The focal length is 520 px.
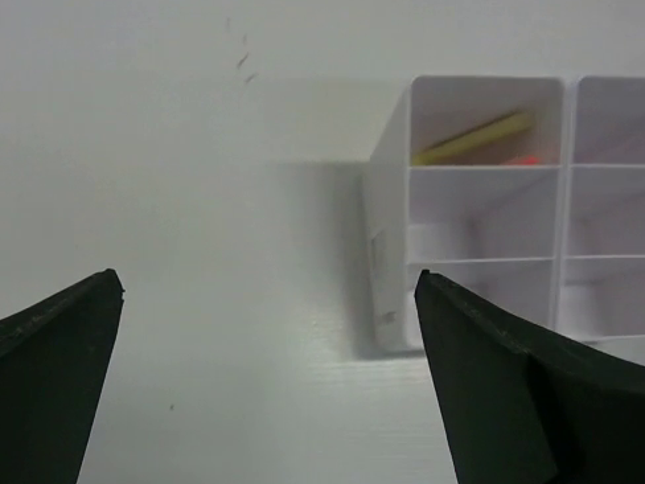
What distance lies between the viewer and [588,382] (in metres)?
0.070

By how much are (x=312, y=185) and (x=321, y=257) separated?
0.057 metres

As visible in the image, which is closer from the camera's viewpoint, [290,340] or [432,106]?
[432,106]

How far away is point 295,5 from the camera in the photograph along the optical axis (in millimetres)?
442

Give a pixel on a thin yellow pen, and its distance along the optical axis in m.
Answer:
[473,139], 0.349 m

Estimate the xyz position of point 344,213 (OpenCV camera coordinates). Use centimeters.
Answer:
(1.6, -2.2, 40.1)

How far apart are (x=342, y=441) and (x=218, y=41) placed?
326 mm

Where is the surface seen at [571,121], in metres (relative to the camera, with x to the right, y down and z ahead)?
(0.142, -0.069, 0.300)

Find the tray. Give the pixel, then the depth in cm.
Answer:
[391, 233], 32.4 cm

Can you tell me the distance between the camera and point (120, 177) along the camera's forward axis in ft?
1.248

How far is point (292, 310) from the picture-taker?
376 millimetres

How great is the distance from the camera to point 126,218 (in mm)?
373

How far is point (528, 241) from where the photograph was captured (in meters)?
0.342

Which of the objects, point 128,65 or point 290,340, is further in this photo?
point 128,65

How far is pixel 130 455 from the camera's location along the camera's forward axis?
335mm

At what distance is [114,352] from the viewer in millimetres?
349

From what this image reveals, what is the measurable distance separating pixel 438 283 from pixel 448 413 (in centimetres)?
3.1

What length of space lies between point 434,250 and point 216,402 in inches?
7.61

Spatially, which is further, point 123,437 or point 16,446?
point 123,437
